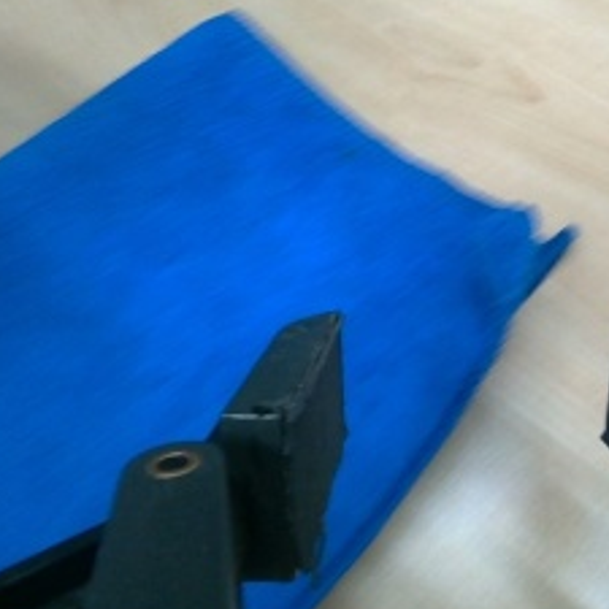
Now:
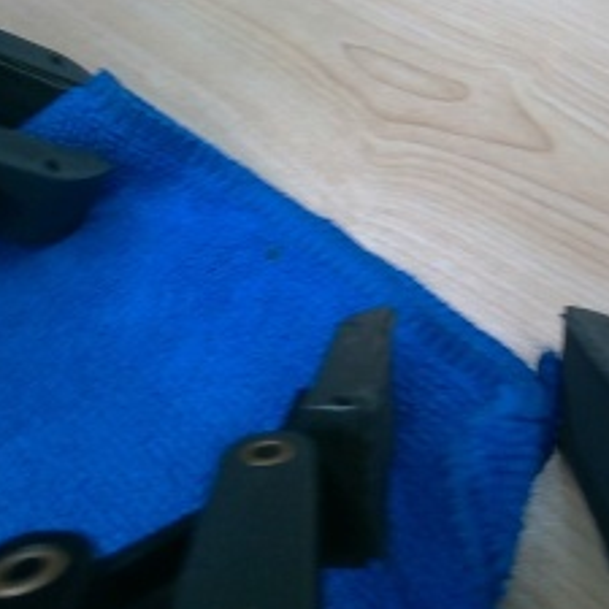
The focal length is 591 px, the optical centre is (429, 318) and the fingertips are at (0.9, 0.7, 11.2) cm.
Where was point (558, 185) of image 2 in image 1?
[548, 122]
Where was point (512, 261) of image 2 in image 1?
[517, 167]
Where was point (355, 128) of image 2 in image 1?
[402, 81]
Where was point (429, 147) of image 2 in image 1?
[454, 95]
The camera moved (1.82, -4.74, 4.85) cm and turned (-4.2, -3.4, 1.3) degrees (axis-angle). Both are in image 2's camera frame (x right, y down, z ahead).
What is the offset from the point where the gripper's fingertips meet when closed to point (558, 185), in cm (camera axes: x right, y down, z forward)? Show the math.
Match in image 1: (548, 122)
Lens distortion: small
Corrected for the turn = (548, 122) rotated by (4.2, 3.4, -1.3) degrees = (584, 66)
Parallax in y = 66 - 185 = -119 px
Pixels from centre = 66 - 318 = -252 px
Depth = (focal length × move down - pixels from centre × move ahead) / parallax = (591 × (-4.74) - (-252) × 4.85) / (-119) = (-2801.34 - (-1222.2)) / (-119) = -1579.14 / (-119) = 13.3 cm
Right of the camera = (x - centre x) × depth / focal length = (558 - 429) × 13.3 / 591 = 2.9 cm
Down from the camera = (y - centre y) × depth / focal length = (185 - 318) × 13.3 / 591 = -3.0 cm
Offset = (right, down, depth) - fingertips = (2.9, -3.0, 13.3) - (0.9, 0.7, 11.2) = (2.0, -3.7, 2.1) cm
Between the fingers? no
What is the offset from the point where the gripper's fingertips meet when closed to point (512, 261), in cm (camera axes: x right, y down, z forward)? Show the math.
Match in image 1: (517, 167)
Lens distortion: small
Corrected for the turn = (517, 167) rotated by (4.2, 3.4, -1.3) degrees = (552, 116)
Parallax in y = 116 - 261 = -145 px
Pixels from centre = 116 - 318 = -202 px
Depth = (focal length × move down - pixels from centre × move ahead) / parallax = (591 × (-4.74) - (-202) × 4.85) / (-145) = (-2801.34 - (-979.7)) / (-145) = -1821.64 / (-145) = 12.6 cm
Right of the camera = (x - centre x) × depth / focal length = (512 - 429) × 12.6 / 591 = 1.8 cm
Down from the camera = (y - centre y) × depth / focal length = (261 - 318) × 12.6 / 591 = -1.2 cm
Offset = (right, down, depth) - fingertips = (1.8, -1.2, 12.6) - (0.9, 0.7, 11.2) = (0.9, -1.9, 1.4) cm
Between the fingers? no
